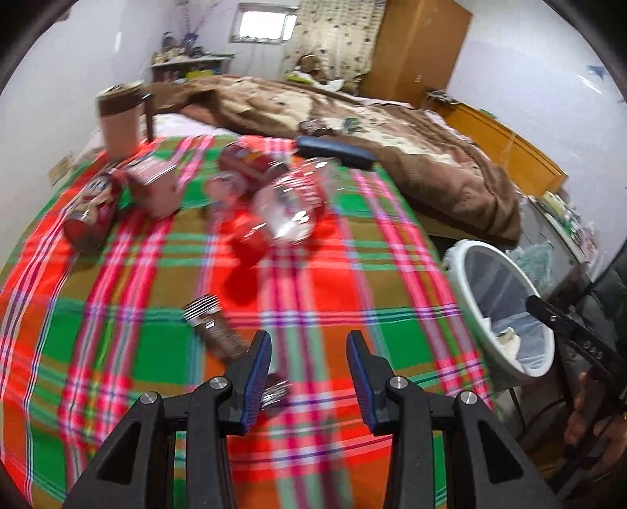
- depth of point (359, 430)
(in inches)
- 5.2 inches
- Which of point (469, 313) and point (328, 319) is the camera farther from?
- point (469, 313)
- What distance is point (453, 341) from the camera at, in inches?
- 7.6 inches
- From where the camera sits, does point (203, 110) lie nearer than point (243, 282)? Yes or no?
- no
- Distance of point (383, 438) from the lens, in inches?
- 5.1 inches
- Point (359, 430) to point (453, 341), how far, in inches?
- 5.0 inches
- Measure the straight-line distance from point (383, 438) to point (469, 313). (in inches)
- 6.9 inches
